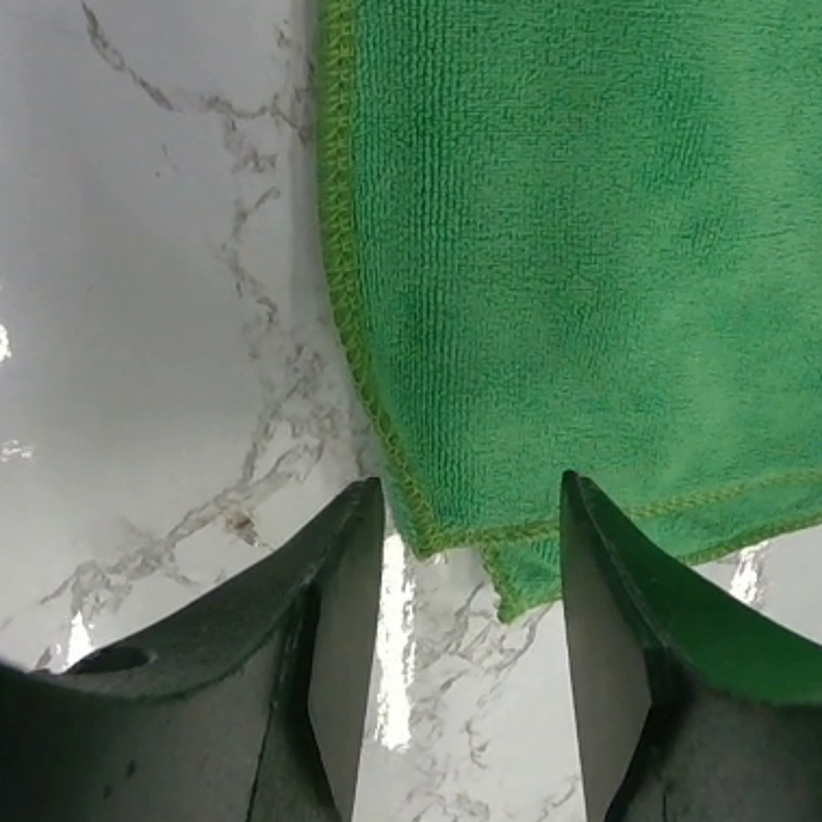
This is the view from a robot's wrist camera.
Q: Say whether the arm needs to shift left or right to align with the green towel @ x=740, y=183.
A: right
Q: Tell me the distance from the viewpoint to the green towel @ x=740, y=183. Measure in cm.
A: 16.4
